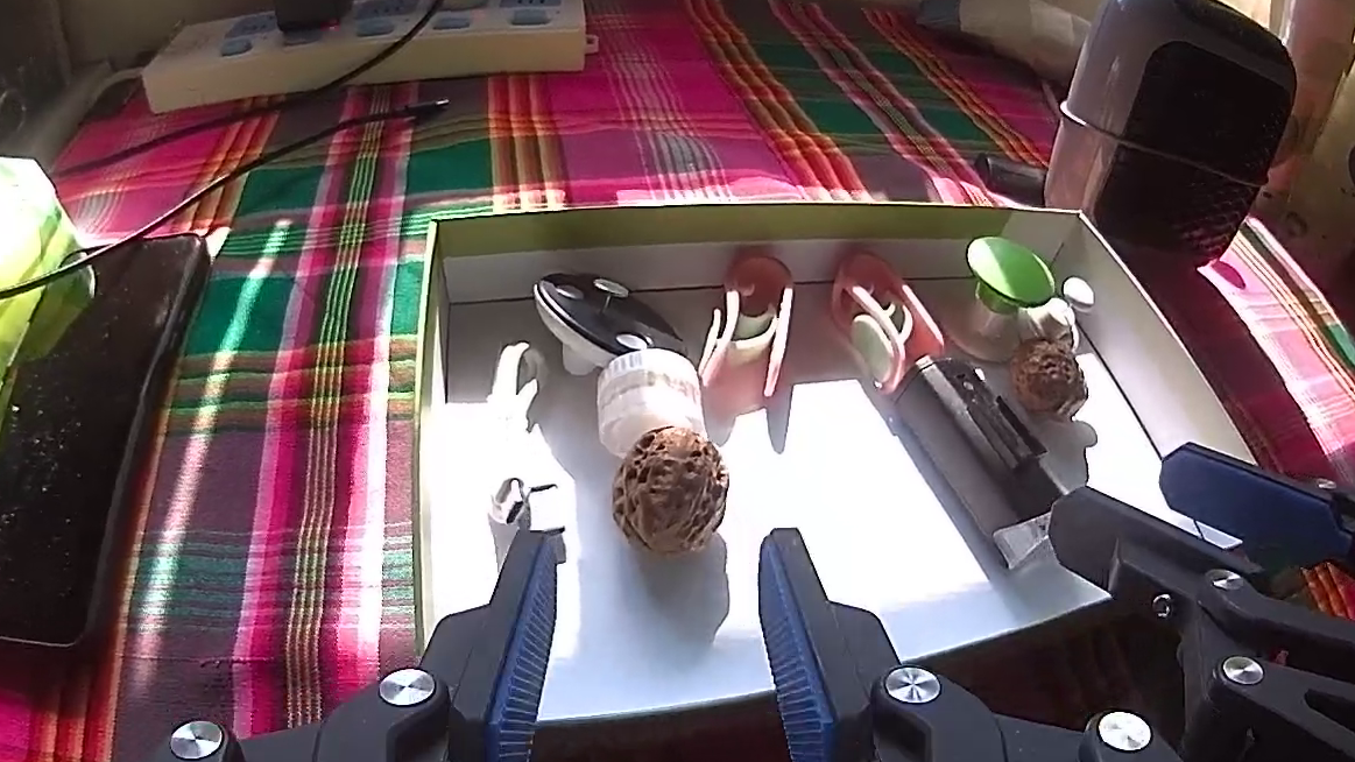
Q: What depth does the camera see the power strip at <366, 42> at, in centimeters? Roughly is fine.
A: The power strip at <366, 42> sits about 32 cm away.
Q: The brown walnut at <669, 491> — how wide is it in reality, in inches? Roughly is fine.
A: Just about 1 in.
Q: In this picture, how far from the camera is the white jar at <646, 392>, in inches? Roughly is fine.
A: I'd say 7 in.
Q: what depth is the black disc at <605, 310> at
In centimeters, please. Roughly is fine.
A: 21 cm.
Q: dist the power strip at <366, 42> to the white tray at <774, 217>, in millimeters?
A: Around 244 mm.
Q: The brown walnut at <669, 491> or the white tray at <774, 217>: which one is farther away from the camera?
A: The white tray is farther.
